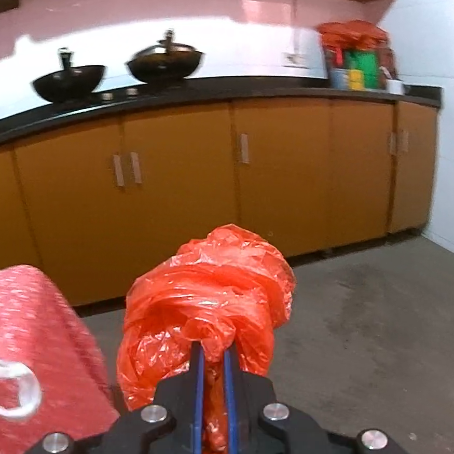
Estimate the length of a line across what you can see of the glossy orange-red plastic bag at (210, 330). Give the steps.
Real span: about 6.8 cm
Endpoints: (130, 290), (271, 360)
Apparent span = sqrt((271 - 130)^2 + (360 - 290)^2) = 157 px
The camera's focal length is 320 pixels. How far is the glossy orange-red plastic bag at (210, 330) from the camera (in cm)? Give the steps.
Depth = focal length * real span / apparent span = 320 * 6.8 / 157 = 13.9 cm
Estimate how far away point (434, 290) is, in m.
1.141
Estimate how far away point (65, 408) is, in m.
0.404
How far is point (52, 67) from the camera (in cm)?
117.1
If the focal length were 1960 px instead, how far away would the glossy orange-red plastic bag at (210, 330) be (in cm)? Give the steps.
Depth = focal length * real span / apparent span = 1960 * 6.8 / 157 = 84.9 cm
